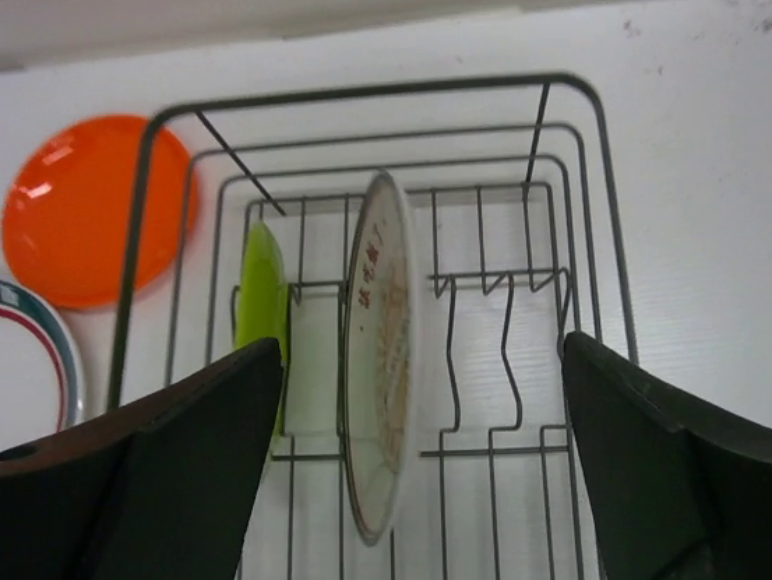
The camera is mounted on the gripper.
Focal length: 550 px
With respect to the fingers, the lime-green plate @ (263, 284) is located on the left.
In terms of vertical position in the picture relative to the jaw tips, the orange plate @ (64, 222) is further up.
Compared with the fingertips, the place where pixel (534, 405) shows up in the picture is lower.
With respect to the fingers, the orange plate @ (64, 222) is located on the left.
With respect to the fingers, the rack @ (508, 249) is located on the right.
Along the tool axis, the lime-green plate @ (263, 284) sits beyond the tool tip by 7.9 centimeters.
